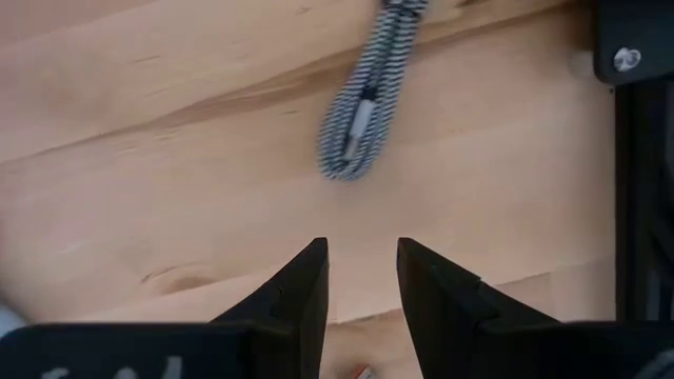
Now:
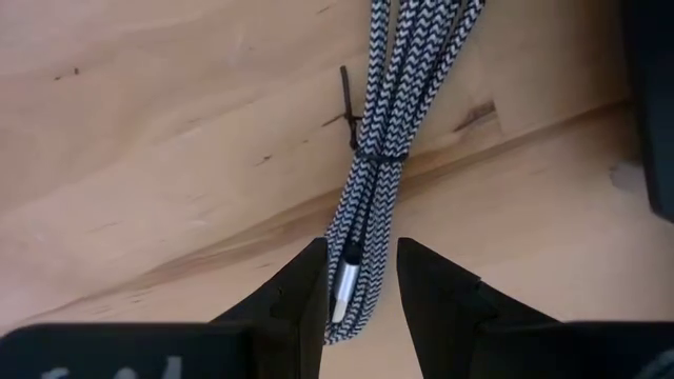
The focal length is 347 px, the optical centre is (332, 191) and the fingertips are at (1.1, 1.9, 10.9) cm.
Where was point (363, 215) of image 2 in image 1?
[382, 62]
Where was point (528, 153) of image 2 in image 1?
[509, 34]
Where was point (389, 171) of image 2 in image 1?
[407, 25]
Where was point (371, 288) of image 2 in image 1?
[379, 135]
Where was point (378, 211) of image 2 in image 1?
[394, 62]
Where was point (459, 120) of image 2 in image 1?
out of view
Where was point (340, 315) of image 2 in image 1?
[351, 152]
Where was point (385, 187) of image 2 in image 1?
[402, 42]
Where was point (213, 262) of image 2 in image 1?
[245, 104]
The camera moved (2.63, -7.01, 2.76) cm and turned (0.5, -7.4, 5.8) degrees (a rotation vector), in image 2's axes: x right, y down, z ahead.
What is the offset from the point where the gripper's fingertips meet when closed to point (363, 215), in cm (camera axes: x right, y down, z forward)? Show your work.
In image 1: (382, 62)
Lens distortion: small
With the camera's turn undone = (382, 62) rotated by (-0.5, 7.4, -5.8) degrees = (415, 55)
Disparity in y = 55 − 215 = -160 px
Pixels from centre = 55 − 191 = -136 px
Depth = (focal length × move down − pixels from centre × move ahead) ÷ disparity = (347 × (-7.01) − (-136) × 2.76) ÷ (-160) = (-2432.47 − (-375.36)) ÷ (-160) = -2057.11 ÷ (-160) = 12.9 cm
Right of the camera = (x − centre x) × depth ÷ focal length = (363 − 332) × 12.9 ÷ 347 = 1.2 cm
Down from the camera = (y − centre y) × depth ÷ focal length = (215 − 191) × 12.9 ÷ 347 = 0.9 cm
From the fingertips = (right, down, depth) − fingertips = (1.2, 0.9, 12.9) − (1.1, 1.9, 10.9) = (0.1, -1.0, 2.0) cm
Between the fingers? no
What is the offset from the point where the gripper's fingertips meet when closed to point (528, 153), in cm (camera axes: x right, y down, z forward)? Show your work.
In image 1: (509, 34)
Lens distortion: small
With the camera's turn undone = (509, 34) rotated by (-0.5, 7.4, -5.8) degrees = (550, 5)
Disparity in y = 5 − 153 = -148 px
Pixels from centre = 5 − 191 = -186 px
Depth = (focal length × move down − pixels from centre × move ahead) ÷ disparity = (347 × (-7.01) − (-186) × 2.76) ÷ (-148) = (-2432.47 − (-513.36)) ÷ (-148) = -1919.11 ÷ (-148) = 13.0 cm
Right of the camera = (x − centre x) × depth ÷ focal length = (528 − 332) × 13.0 ÷ 347 = 7.3 cm
Down from the camera = (y − centre y) × depth ÷ focal length = (153 − 191) × 13.0 ÷ 347 = -1.4 cm
From the fingertips = (right, down, depth) − fingertips = (7.3, -1.4, 13.0) − (1.1, 1.9, 10.9) = (6.2, -3.3, 2.1) cm
Between the fingers? no
